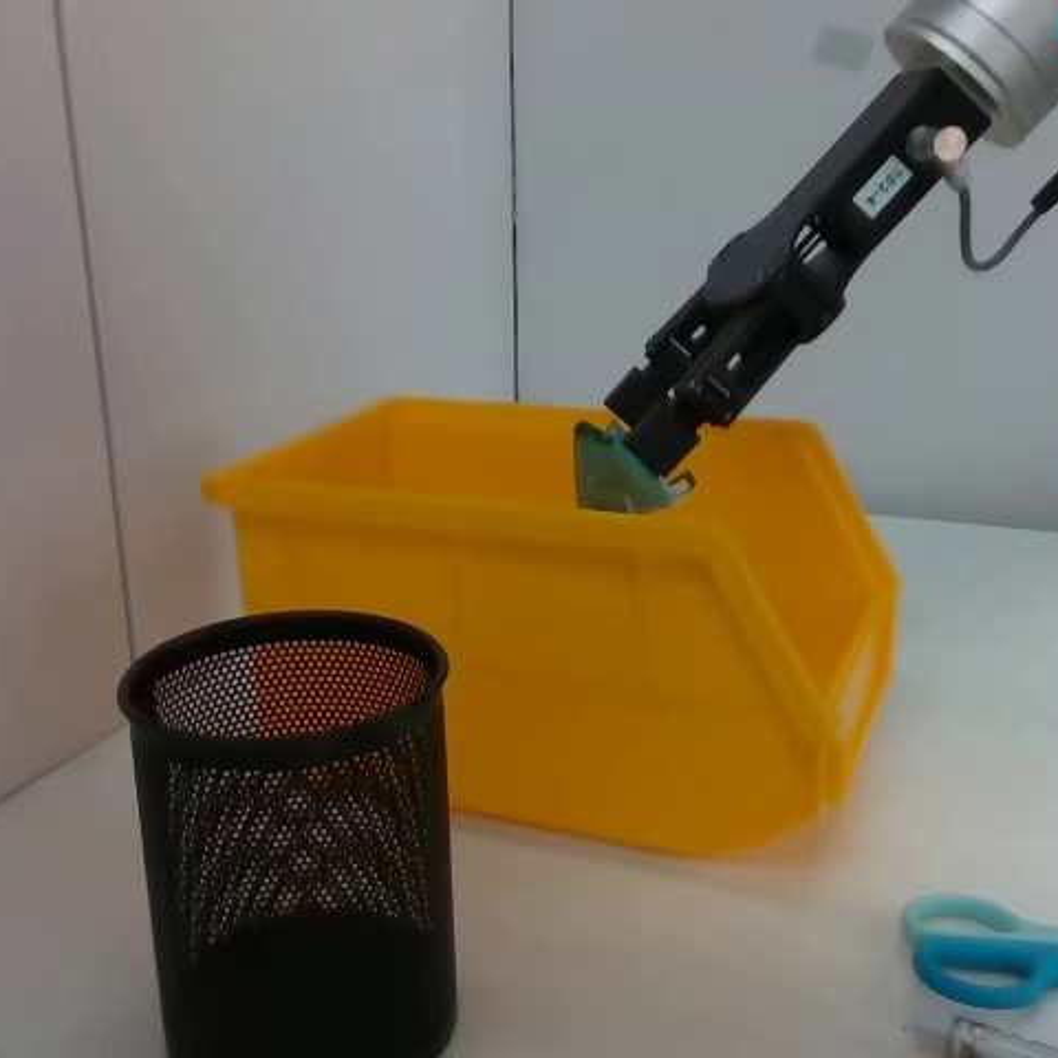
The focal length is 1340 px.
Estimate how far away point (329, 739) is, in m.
0.30
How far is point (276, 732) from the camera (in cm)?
38.2
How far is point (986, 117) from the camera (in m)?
0.42
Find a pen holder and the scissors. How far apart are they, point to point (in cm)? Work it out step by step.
Pen holder: pixel (287, 838), depth ≈ 31.3 cm
Scissors: pixel (1043, 951), depth ≈ 37.3 cm
Gap in the image plane ≈ 20.5 cm
Depth gap = 37.3 - 31.3 = 6.0 cm
Straight-line distance = √(gap in the image plane² + depth gap²) = √(20.5² + 6.0²) = 21.4 cm
